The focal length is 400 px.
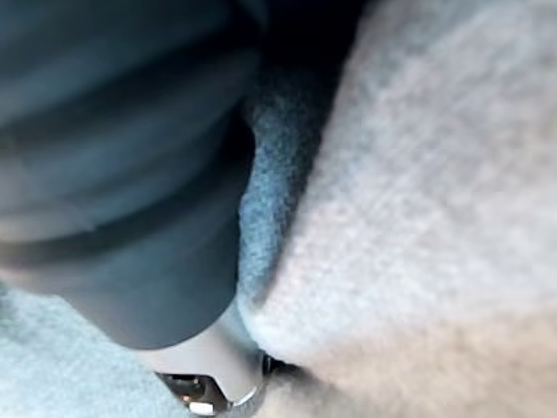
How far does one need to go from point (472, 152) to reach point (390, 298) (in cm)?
2.9

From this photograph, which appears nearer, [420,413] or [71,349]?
[420,413]

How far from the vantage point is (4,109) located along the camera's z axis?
0.048 m

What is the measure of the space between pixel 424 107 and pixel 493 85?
1.1 cm

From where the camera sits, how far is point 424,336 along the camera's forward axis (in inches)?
2.77

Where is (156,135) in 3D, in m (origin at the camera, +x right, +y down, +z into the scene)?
(-0.017, -0.010, 0.056)

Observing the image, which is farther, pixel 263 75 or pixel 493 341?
pixel 263 75

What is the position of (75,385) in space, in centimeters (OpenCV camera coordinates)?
(-4.7, 4.1, 9.0)

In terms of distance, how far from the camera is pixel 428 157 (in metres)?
0.071

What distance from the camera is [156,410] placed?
99 mm

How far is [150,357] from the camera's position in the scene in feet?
0.268

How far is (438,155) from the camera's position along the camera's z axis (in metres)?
0.070

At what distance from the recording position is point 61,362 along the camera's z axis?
88 mm

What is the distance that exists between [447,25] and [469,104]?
1.3 cm

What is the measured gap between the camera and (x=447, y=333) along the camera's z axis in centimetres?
6.7

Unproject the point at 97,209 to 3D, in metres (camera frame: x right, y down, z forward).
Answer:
(-0.028, 0.000, 0.061)

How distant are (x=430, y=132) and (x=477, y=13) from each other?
0.018m

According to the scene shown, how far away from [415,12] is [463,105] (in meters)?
0.017

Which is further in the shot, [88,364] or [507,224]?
[88,364]

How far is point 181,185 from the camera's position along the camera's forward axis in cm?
6.5
